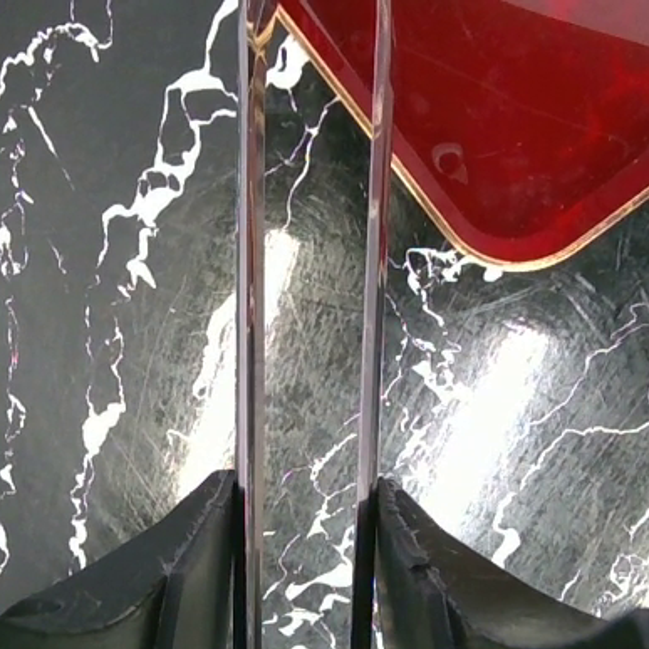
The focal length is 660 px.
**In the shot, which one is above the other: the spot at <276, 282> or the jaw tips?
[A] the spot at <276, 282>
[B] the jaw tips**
[A]

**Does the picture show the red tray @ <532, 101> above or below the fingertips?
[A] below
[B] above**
[B]

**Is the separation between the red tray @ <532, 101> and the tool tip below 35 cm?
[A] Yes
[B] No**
[A]

